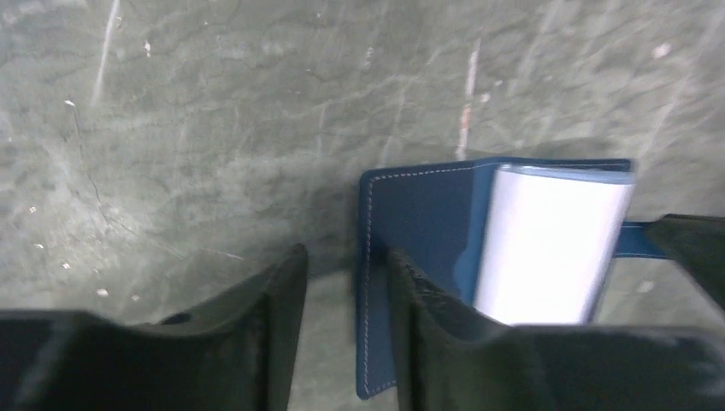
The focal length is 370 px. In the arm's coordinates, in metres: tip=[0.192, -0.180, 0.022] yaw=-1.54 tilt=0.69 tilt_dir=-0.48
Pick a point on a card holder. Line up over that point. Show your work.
Card holder: at (424, 201)
Spot straight below the gripper: (335, 238)
Error right in the picture: about 0.039 m
Error up in the picture: about 0.014 m
Picture right, in the arm's axes = (cos(yaw), sin(yaw)) = (cos(-1.54), sin(-1.54)) = (0.031, -1.000)
Picture up, in the arm's axes = (-sin(yaw), cos(yaw)) = (1.000, 0.031)
Move = error right * picture right + error up * picture up = 0.039 * (0.031, -1.000) + 0.014 * (1.000, 0.031) = (0.015, -0.039) m
Target = tip + move = (0.192, -0.180) + (0.015, -0.039) = (0.207, -0.219) m
Length of the move = sqrt(0.015^2 + (-0.039)^2) = 0.042 m
Lined up already (within 0.02 m)? 0.042 >= 0.02, so no
